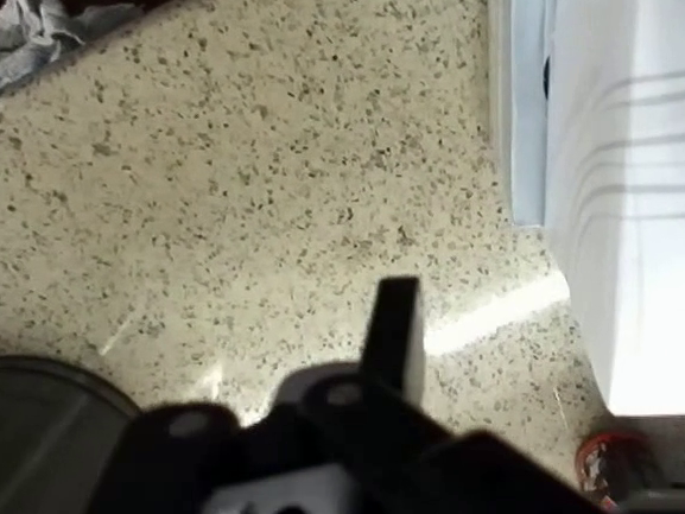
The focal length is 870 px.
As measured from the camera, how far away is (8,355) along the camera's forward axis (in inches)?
20.12

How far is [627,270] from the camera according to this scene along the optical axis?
0.631ft

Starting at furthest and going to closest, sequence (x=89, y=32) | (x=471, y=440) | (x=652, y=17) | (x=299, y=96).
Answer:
(x=89, y=32)
(x=299, y=96)
(x=652, y=17)
(x=471, y=440)

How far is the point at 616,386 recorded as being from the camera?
0.666 ft

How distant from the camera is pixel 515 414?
0.506 m

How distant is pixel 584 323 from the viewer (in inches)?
9.01

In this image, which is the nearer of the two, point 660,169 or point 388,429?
point 388,429

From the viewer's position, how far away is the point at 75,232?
48.4cm

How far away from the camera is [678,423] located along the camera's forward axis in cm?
50.1

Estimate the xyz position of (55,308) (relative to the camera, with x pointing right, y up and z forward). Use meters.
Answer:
(-0.149, -0.027, 0.501)

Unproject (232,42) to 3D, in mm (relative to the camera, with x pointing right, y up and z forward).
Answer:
(-53, 106, 443)

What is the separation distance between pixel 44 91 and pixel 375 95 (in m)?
0.161

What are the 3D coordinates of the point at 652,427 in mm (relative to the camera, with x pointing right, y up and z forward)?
(185, -103, 503)

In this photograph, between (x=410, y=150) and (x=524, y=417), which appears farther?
(x=524, y=417)

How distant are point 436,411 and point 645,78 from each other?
1.163 feet

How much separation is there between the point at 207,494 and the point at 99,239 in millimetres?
399

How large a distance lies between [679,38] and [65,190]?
0.368 metres

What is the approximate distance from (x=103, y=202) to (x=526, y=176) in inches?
9.62

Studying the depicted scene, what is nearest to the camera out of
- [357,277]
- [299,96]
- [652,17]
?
[652,17]

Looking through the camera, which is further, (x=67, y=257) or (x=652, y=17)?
(x=67, y=257)

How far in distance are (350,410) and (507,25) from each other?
238mm

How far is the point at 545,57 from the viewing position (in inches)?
11.94

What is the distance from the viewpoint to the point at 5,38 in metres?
0.604
